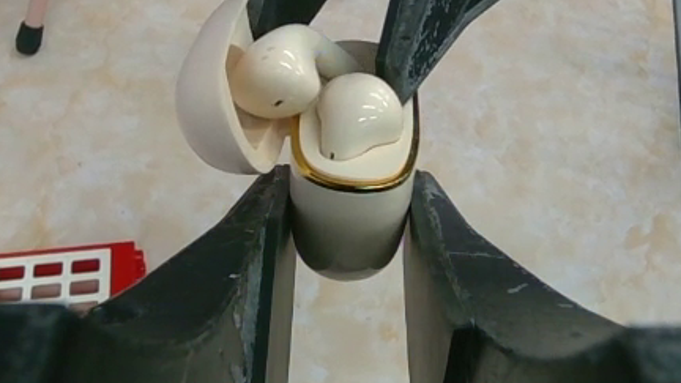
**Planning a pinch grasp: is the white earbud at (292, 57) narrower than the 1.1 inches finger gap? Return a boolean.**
true

